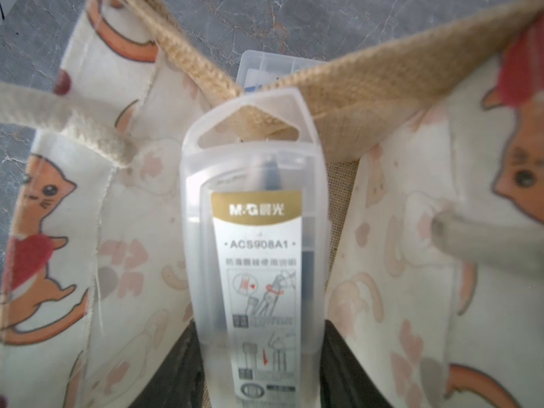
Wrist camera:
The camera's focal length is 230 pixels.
What's the camera's distance to the spot at pixel (x=133, y=77)? No need to be exact. Answer: It's about 8 centimeters away.
i need the depth for the spot at pixel (x=172, y=92)
No need to be exact. Answer: About 9 centimeters from the camera.
How far from the camera would you say the spot at pixel (x=311, y=273) is? No need to be exact. Answer: I'd say 7 centimeters.
what is distance between the spot at pixel (x=260, y=343) and the spot at pixel (x=469, y=378)
No need to be exact. Answer: Roughly 7 centimeters in a straight line.
From the camera, how far is the spot at pixel (x=469, y=378)? No need to be exact. Answer: Roughly 8 centimeters from the viewpoint.
